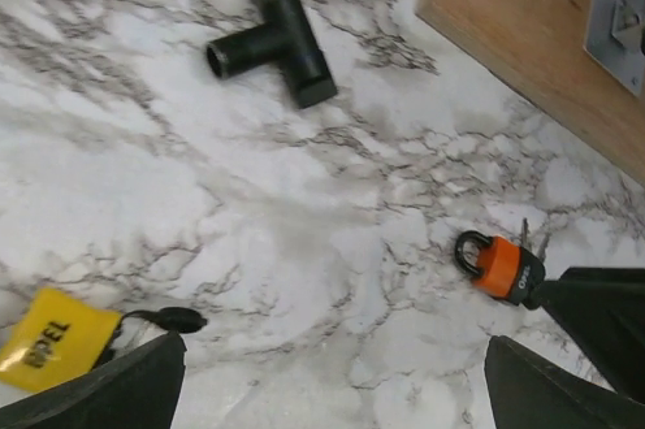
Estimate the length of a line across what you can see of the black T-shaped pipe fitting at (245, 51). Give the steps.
Actual size ≈ 5.9 cm
Edge pixels: (211, 66), (309, 25)
Apparent size = √((309 − 211)² + (66 − 25)²) = 106 px
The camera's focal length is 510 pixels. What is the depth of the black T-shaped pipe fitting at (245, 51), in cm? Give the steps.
Distance = focal length × actual size / apparent size = 510 × 5.9 / 106 = 28.4 cm
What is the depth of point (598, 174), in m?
0.493
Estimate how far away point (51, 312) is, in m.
0.217
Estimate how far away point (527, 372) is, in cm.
11.7
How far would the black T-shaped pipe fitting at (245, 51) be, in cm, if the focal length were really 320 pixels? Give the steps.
Distance = focal length × actual size / apparent size = 320 × 5.9 / 106 = 17.8 cm
